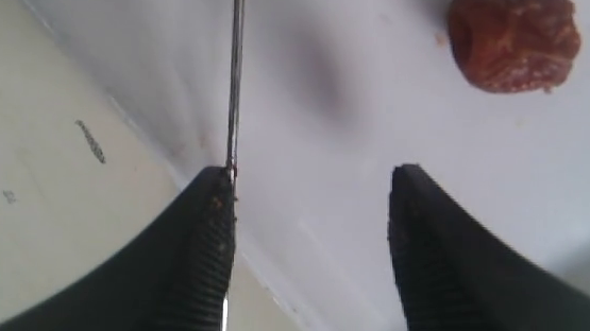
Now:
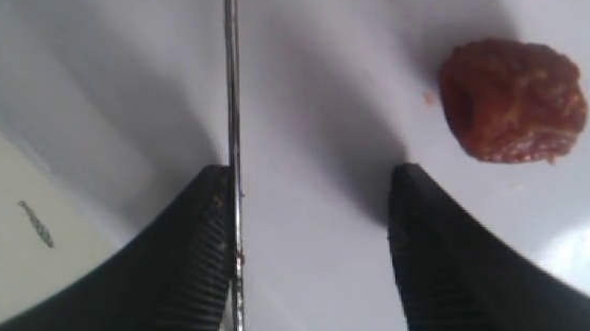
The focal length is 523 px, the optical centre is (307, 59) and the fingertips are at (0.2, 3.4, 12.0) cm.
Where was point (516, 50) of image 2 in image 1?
out of view
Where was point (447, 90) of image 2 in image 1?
[453, 27]
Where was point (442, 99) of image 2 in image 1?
[450, 36]
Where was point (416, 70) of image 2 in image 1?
[428, 12]
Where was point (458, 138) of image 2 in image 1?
[462, 70]
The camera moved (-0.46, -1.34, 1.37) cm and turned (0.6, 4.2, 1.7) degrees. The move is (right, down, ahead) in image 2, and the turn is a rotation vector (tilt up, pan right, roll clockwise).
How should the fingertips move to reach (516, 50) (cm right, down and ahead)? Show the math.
Same point in image 1: out of view, so can't triangulate
Depth ≈ 10.0 cm
Right of the camera = (x − centre x) × depth / focal length = (516 − 307) × 10.0 / 523 = 4.0 cm
Down from the camera = (y − centre y) × depth / focal length = (50 − 59) × 10.0 / 523 = -0.2 cm
From the fingertips = (right, down, depth) − fingertips = (4.0, -0.2, 10.0) − (0.2, 3.4, 12.0) = (3.8, -3.6, -2.0) cm
Would closing now pinch that exact spot? no
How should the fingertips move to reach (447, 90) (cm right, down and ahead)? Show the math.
Same point in image 1: (453, 27)
Lens distortion: small
Without the rotation = (453, 27) rotated by (-0.6, -4.2, -1.7) degrees = (411, 29)
Disparity in y = 29 − 90 = -61 px
Pixels from centre = 29 − 59 = -30 px
Depth = (focal length × move down − pixels from centre × move ahead) / disparity = (523 × (-1.34) − (-30) × 1.37) / (-61) = (-700.82 − (-41.1)) / (-61) = -659.72 / (-61) = 10.8 cm
Right of the camera = (x − centre x) × depth / focal length = (447 − 307) × 10.8 / 523 = 2.9 cm
Down from the camera = (y − centre y) × depth / focal length = (90 − 59) × 10.8 / 523 = 0.6 cm
From the fingertips = (right, down, depth) − fingertips = (2.9, 0.6, 10.8) − (0.2, 3.4, 12.0) = (2.7, -2.8, -1.2) cm
Would closing now pinch that exact spot? no
